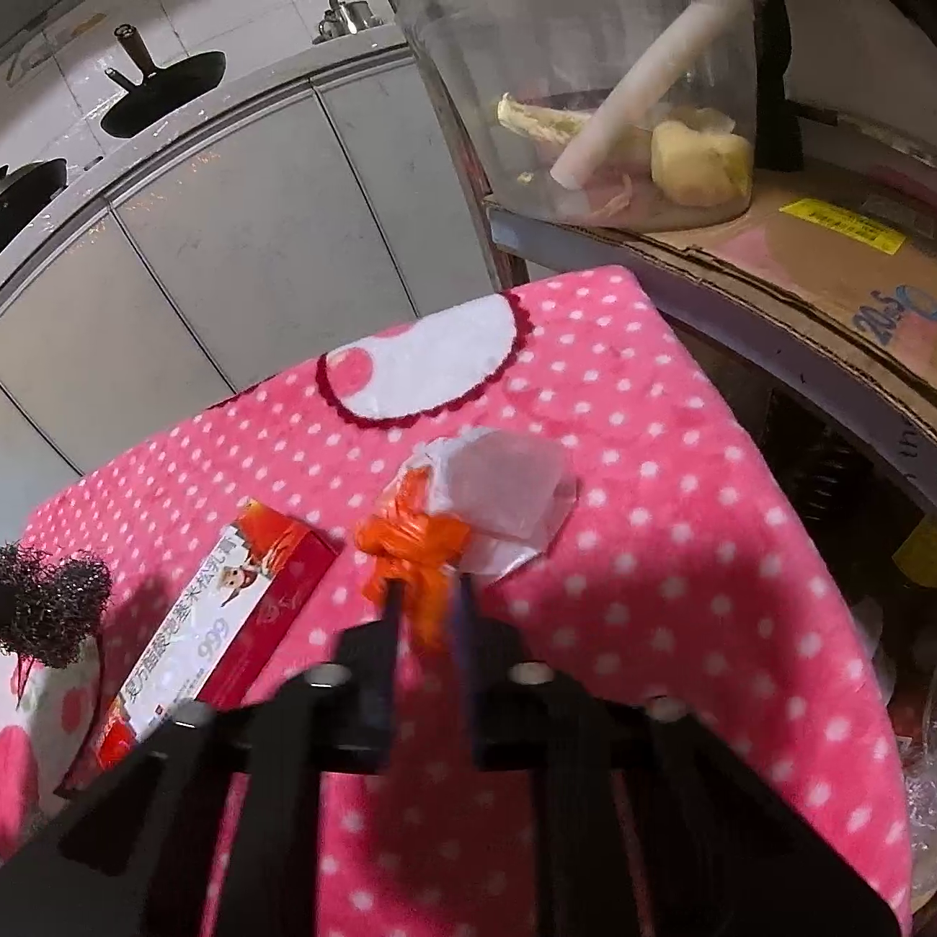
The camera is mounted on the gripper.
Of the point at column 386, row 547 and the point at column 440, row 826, the point at column 440, row 826 is lower.
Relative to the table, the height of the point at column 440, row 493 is 42 mm.
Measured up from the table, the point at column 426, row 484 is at 42 mm.
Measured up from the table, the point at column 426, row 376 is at 0 mm.
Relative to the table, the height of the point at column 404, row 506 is 41 mm.
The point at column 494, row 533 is 29 mm above the table.
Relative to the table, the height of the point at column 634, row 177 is 47 mm.
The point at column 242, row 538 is 23 mm above the table.
